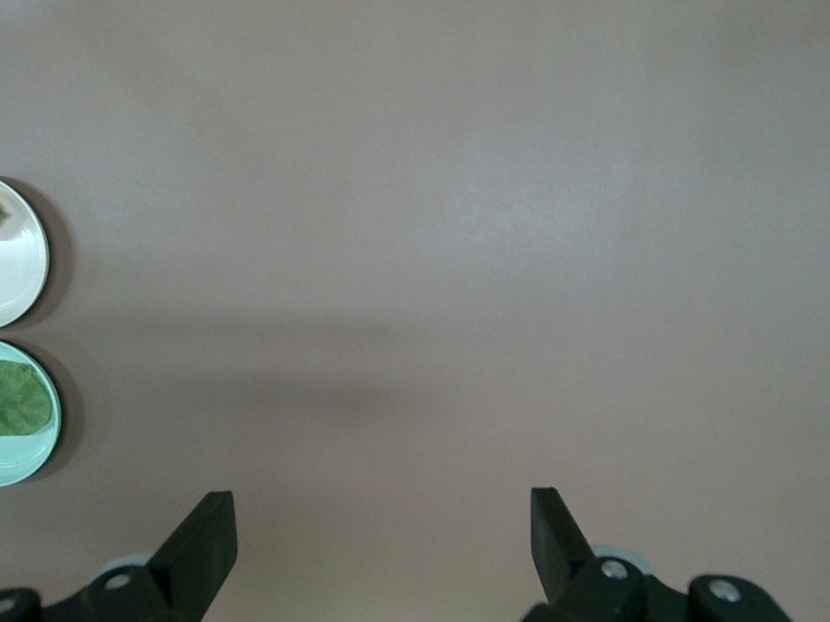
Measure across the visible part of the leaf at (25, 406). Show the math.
True size ~ 9.3 cm
Opposite edges: (25, 364), (25, 434)
Apparent size = 434 - 364 = 70 px
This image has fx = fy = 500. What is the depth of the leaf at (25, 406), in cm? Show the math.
Distance = focal length * true size / apparent size = 500 * 9.3 / 70 = 66.4 cm
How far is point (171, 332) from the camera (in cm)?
64.3
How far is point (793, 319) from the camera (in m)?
0.612
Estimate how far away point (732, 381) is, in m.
0.623
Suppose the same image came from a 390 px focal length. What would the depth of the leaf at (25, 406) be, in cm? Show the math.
Distance = focal length * true size / apparent size = 390 * 9.3 / 70 = 51.8 cm
